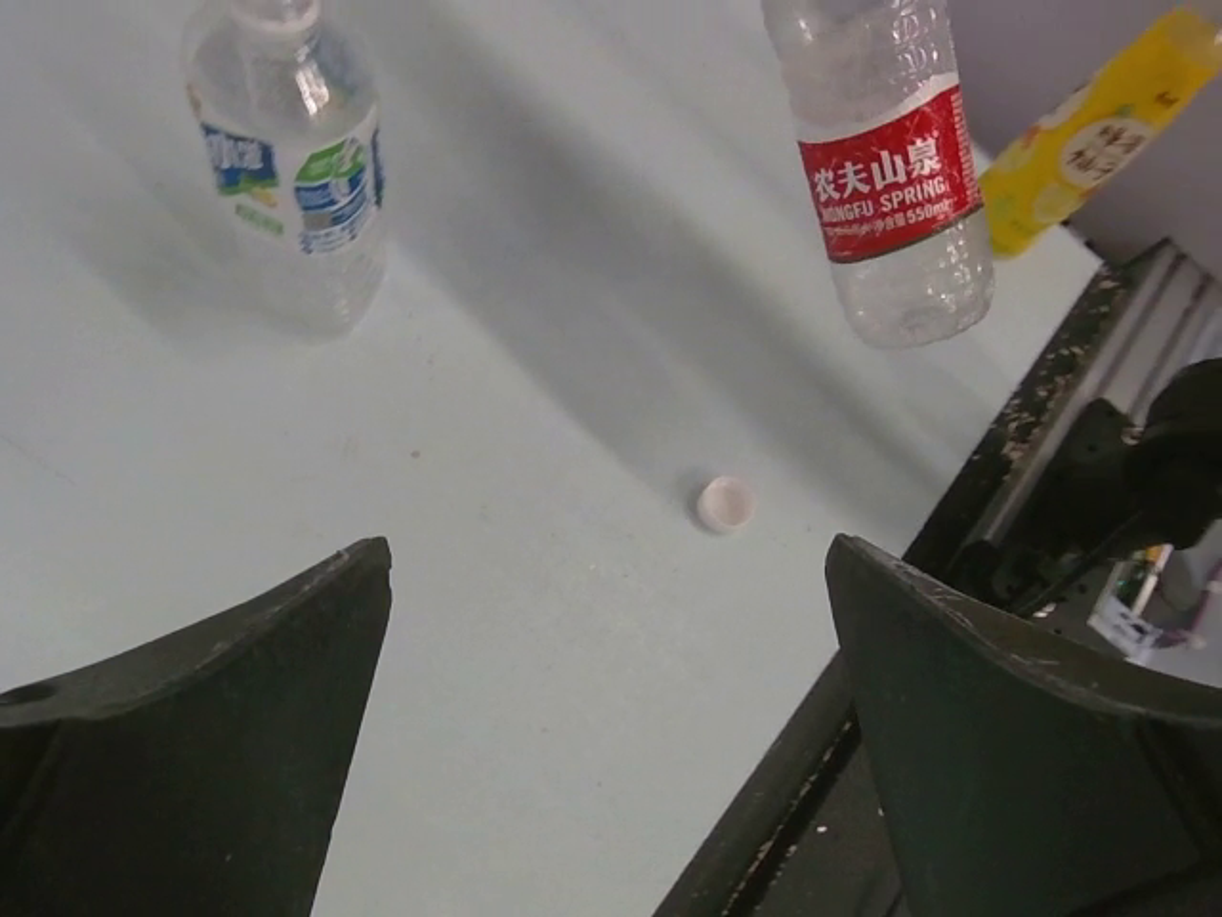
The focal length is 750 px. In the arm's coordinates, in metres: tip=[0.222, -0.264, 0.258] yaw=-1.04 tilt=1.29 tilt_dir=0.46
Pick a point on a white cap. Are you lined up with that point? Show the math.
White cap: pixel (728, 501)
Where the gripper would land if lowered straight down: (493, 690)
Gap right in the image ~ 0.130 m
Gap up in the image ~ 0.108 m
Image right, in the arm's axes = (cos(yaw), sin(yaw)) = (cos(-1.04), sin(-1.04)) = (0.506, -0.862)
Image up, in the arm's axes = (-sin(yaw), cos(yaw)) = (0.862, 0.506)
Move = gap right * image right + gap up * image up = 0.130 * (0.506, -0.862) + 0.108 * (0.862, 0.506) = (0.159, -0.057) m
Goal = tip + move = (0.222, -0.264) + (0.159, -0.057) = (0.381, -0.321) m
Distance to move = sqrt(0.159**2 + (-0.057)**2) = 0.169 m
Lined up (within 0.02 m)? 0.169 >= 0.02, so no
